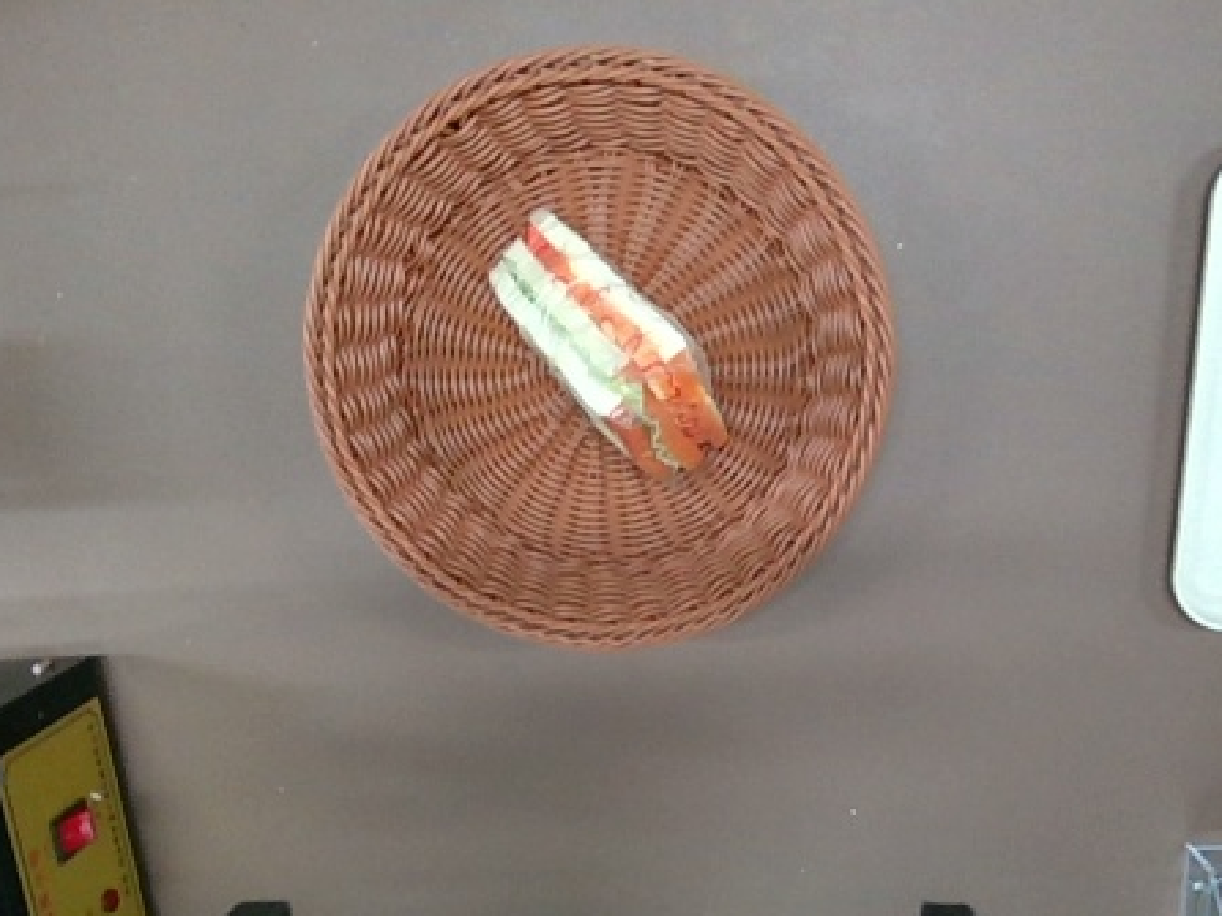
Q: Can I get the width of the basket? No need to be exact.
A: approx. 11 inches
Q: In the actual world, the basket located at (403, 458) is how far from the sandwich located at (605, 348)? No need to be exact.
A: approx. 6 inches
